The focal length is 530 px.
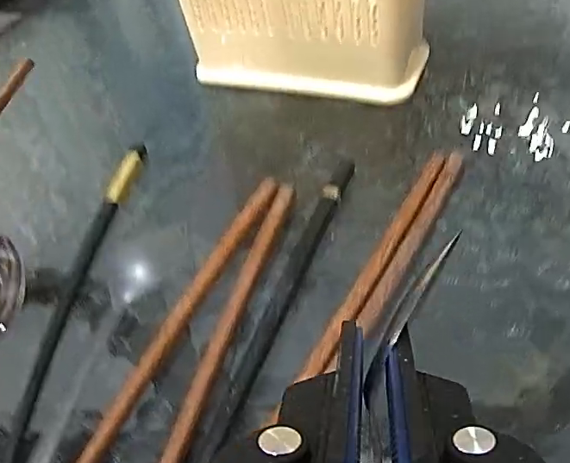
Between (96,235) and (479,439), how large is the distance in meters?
0.203

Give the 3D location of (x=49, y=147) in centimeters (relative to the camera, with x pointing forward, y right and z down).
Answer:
(30.2, -14.6, -4.9)

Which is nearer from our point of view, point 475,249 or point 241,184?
point 475,249

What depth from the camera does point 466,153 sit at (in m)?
0.236

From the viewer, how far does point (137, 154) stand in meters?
0.269

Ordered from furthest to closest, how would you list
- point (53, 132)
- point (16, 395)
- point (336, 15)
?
point (53, 132)
point (336, 15)
point (16, 395)

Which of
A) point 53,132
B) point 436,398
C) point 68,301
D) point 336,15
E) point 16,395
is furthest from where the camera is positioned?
point 53,132

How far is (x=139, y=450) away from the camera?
0.555 ft

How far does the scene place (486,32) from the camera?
0.306m

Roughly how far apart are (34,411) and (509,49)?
316 mm

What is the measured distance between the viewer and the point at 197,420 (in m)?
0.170

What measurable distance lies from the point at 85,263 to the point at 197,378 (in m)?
0.087

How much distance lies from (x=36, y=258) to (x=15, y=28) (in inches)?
13.35

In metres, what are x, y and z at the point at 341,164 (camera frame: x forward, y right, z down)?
(0.240, 0.026, -0.031)

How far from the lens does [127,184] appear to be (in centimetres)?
25.7

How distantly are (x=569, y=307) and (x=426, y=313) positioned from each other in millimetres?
55

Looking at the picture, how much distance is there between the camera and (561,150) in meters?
0.227

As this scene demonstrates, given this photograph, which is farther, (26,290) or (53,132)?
(53,132)

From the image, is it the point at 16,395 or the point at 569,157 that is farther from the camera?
the point at 569,157

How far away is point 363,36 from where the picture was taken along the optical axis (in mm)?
247

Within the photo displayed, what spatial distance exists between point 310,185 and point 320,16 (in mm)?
85

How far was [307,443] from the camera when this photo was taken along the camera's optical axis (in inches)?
3.16

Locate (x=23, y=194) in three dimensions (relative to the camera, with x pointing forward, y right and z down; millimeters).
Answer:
(276, -150, -19)
